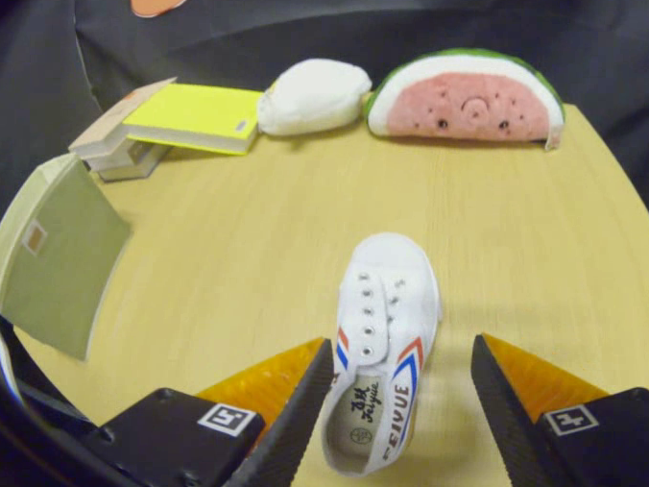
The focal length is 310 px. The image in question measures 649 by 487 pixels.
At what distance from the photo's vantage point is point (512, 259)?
24.2 centimetres

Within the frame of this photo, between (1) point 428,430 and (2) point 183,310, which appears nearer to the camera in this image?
(1) point 428,430

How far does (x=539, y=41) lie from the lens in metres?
0.396

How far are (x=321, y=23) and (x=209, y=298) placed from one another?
2.098 ft

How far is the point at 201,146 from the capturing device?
471 mm

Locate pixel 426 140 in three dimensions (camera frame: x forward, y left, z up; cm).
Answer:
(39.6, -13.9, 16.6)

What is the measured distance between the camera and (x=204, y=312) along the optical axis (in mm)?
297

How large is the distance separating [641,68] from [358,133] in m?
0.753

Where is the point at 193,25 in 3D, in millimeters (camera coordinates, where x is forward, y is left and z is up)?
(544, 404, 604)

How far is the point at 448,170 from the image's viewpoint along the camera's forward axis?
342 millimetres

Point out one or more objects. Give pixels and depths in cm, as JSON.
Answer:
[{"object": "yellow book", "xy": [198, 117], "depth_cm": 46.8}, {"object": "watermelon-slice plush", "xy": [467, 98], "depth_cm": 31.0}, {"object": "white plush", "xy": [314, 96], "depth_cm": 40.3}]

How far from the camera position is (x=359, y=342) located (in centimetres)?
19.8

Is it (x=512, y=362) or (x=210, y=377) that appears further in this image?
(x=210, y=377)

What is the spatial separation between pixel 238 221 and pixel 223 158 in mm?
190

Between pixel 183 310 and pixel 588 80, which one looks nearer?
pixel 183 310

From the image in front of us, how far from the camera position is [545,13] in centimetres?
33.2

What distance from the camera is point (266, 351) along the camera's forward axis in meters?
0.252

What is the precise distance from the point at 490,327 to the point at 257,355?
0.641 ft
